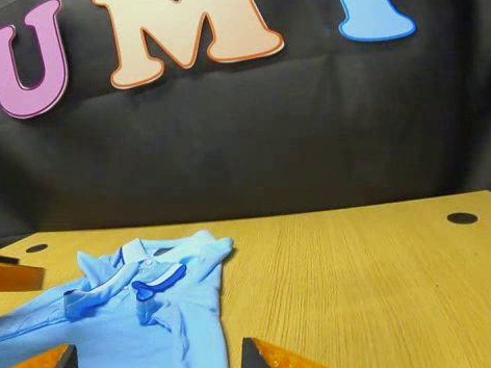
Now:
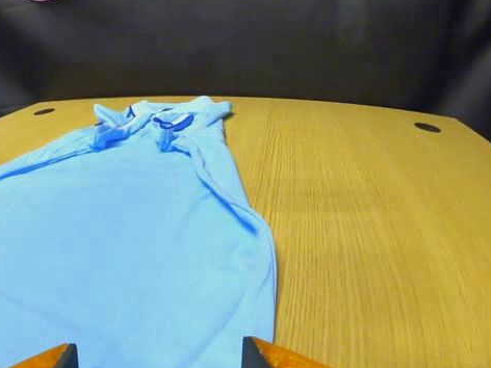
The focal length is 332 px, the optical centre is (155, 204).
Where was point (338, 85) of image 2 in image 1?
[356, 184]
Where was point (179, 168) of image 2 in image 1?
[156, 354]
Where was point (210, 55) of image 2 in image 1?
[208, 172]
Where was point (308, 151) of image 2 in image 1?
[327, 309]
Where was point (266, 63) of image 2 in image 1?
[272, 173]
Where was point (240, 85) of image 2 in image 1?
[249, 205]
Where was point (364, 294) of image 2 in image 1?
out of view
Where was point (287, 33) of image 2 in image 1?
[290, 133]
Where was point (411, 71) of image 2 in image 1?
[433, 146]
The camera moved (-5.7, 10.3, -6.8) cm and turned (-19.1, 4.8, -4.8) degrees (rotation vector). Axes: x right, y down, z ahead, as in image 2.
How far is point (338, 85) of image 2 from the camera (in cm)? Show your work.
In image 1: (356, 184)
Lens distortion: too large to triangulate
Estimated depth ≈ 61.9 cm
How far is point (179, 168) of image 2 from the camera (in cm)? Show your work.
In image 1: (156, 354)
Lens distortion: too large to triangulate
Estimated depth ≈ 36.6 cm
